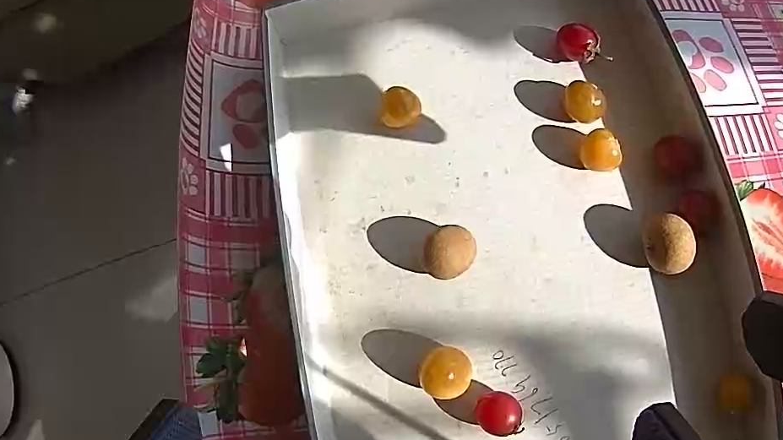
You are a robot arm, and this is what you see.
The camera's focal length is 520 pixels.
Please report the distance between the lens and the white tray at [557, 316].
It's roughly 23.8 centimeters from the lens.
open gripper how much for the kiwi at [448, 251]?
Close to 2.4 centimeters.
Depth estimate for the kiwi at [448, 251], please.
Roughly 22.7 centimeters.
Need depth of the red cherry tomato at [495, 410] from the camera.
Somewhere near 21.7 centimeters.
